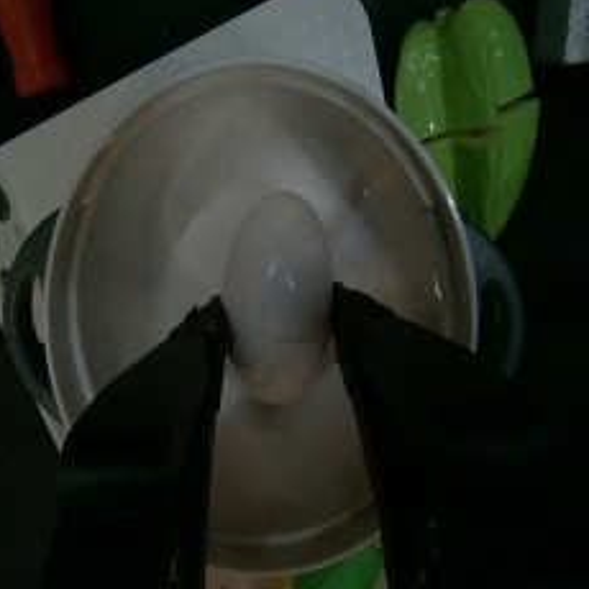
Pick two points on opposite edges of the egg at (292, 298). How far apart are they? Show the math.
Physical span ≈ 3.5 cm
Opposite edges: (221, 298), (331, 298)
Apparent span = 331 − 221 = 110 px
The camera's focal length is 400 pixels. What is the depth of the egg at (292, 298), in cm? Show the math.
Depth = focal length × physical span ÷ apparent span = 400 × 3.5 ÷ 110 = 12.7 cm
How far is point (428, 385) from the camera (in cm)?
8.3
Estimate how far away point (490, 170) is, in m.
0.145
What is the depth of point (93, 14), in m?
0.168
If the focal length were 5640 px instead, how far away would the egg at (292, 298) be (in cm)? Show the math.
Depth = focal length × physical span ÷ apparent span = 5640 × 3.5 ÷ 110 = 179.5 cm
